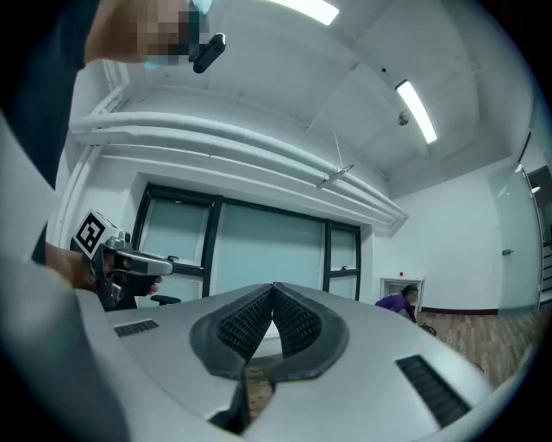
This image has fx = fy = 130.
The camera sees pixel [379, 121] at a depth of 1.642 meters.
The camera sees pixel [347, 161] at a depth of 2.252 meters.
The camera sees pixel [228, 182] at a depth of 1.365 meters.
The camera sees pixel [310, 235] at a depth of 2.065 meters.
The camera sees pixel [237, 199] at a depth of 1.668 meters.
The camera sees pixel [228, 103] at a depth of 1.511 meters.
